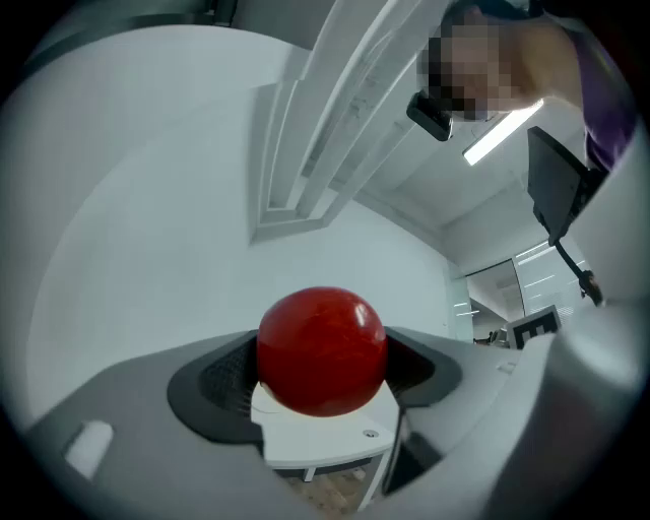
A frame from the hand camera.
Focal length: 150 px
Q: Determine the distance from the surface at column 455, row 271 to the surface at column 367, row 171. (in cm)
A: 247
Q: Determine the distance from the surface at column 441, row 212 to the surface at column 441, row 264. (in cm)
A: 104
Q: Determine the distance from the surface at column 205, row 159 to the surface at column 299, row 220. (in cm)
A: 94
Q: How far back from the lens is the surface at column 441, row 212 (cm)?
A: 225
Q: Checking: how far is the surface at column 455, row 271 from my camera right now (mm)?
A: 2095
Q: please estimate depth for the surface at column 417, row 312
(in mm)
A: 1340
